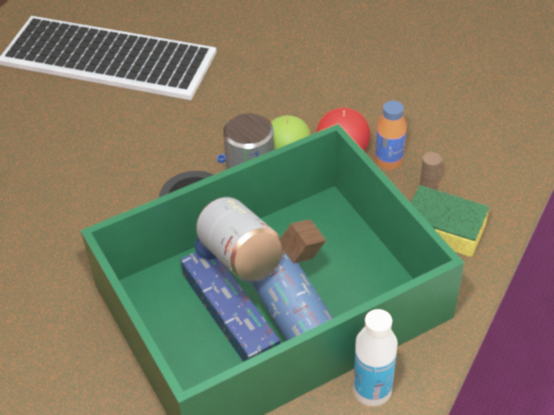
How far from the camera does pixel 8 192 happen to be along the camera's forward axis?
148.8cm

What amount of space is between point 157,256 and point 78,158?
0.862 feet

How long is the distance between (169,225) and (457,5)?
2.497ft

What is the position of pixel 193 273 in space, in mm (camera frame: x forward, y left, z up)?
(1321, 114, -90)

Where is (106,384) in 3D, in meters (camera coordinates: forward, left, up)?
(1.254, 0.221, -0.230)

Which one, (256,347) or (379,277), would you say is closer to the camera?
(256,347)

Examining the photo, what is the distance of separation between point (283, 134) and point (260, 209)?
128 mm

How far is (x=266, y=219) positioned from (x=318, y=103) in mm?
271

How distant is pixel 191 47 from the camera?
168.7 centimetres

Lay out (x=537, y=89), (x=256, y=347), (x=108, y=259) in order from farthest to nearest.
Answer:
1. (x=537, y=89)
2. (x=108, y=259)
3. (x=256, y=347)

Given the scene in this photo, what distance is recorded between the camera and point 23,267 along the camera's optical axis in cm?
138.8

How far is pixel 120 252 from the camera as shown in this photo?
52.20 inches

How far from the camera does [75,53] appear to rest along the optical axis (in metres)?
1.685

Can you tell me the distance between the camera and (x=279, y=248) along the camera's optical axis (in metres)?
1.212

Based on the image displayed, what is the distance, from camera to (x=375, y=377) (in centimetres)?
117.2

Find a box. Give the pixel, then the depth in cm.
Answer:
(228,306), 128.3 cm

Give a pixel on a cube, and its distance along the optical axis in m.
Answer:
(302, 241), 1.242 m

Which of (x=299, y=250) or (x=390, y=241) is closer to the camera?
(x=299, y=250)

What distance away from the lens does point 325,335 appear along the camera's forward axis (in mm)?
1164
